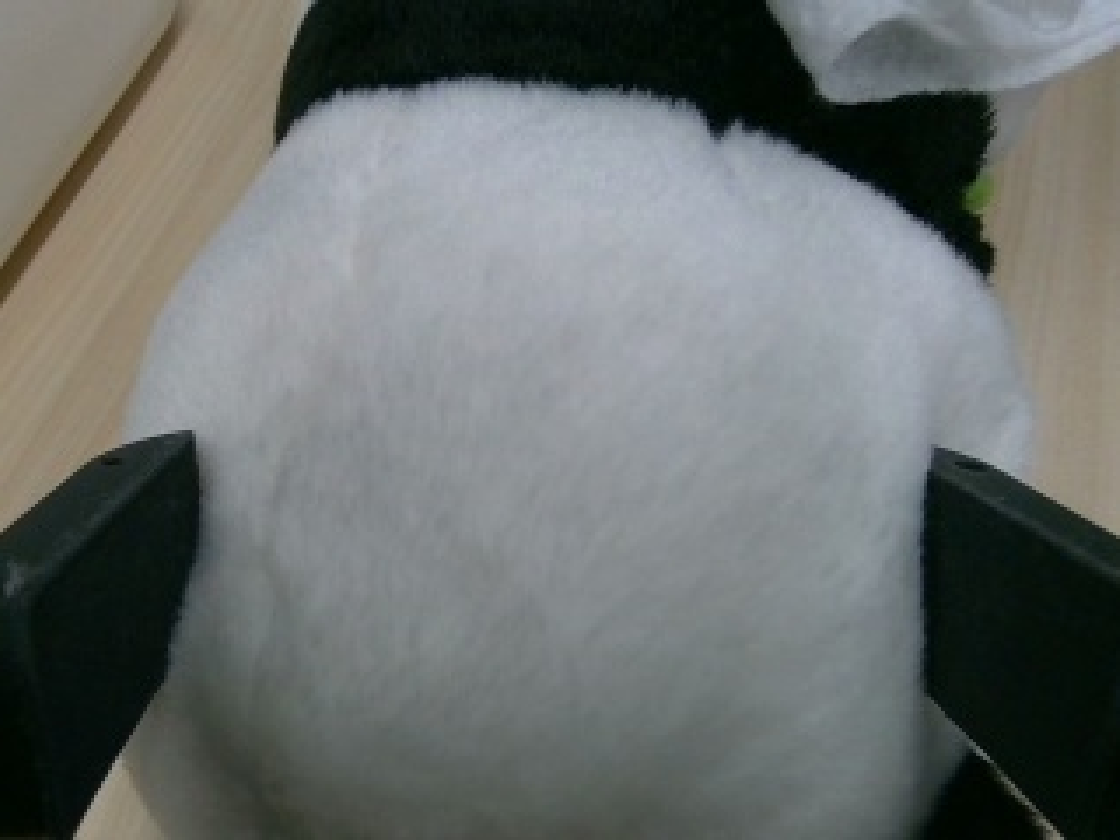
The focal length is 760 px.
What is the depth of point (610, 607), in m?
0.076
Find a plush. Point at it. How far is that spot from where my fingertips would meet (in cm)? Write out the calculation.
Where the fingertips would meet: at (527, 464), depth ≈ 11.2 cm
Plush: at (579, 344), depth ≈ 8.0 cm
Forward = object depth - fingertip depth = 8.0 - 11.2 = -3.2 cm
Right of the fingertips ≈ 0.2 cm
Down from the fingertips ≈ -1.4 cm
Distance = sqrt(forward^2 + right^2 + down^2) = sqrt((-3.2)^2 + 0.2^2 + (-1.4)^2) = 3.5 cm
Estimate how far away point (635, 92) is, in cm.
9.3
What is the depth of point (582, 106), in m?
0.092
